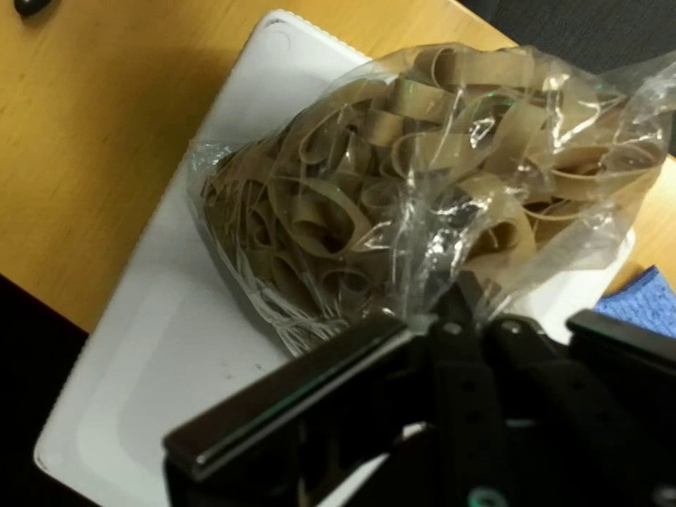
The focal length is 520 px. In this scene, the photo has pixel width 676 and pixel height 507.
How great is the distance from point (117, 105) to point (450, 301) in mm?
449

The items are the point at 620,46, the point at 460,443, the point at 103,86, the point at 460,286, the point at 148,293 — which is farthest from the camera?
the point at 620,46

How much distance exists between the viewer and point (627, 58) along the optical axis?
1135mm

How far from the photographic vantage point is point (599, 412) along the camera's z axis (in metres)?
0.091

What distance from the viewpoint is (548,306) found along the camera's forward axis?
328 mm

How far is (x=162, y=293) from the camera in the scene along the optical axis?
1.149 feet

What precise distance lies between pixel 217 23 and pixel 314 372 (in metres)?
0.441

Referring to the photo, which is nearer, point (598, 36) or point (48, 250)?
point (48, 250)

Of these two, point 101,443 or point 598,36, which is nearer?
point 101,443

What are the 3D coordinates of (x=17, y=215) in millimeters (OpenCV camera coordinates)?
(-311, -37, 520)

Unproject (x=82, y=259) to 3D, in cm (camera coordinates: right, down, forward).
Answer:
(-25.0, 0.6, 52.1)

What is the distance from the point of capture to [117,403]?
0.364 meters

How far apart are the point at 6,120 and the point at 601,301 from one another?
1.888 ft

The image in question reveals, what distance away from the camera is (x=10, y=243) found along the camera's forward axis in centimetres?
52.5

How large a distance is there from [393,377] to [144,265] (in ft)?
0.868

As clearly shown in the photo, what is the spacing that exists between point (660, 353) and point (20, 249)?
22.26 inches

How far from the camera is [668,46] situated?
112.2cm

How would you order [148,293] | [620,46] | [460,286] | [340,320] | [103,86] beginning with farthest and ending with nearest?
[620,46]
[103,86]
[148,293]
[340,320]
[460,286]

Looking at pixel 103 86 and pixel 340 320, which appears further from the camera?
pixel 103 86

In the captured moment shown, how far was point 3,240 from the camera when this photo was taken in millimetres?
525

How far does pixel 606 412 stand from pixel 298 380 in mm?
60

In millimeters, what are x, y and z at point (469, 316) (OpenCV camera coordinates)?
(35, 17, 135)

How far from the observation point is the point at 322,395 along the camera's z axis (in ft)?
0.346
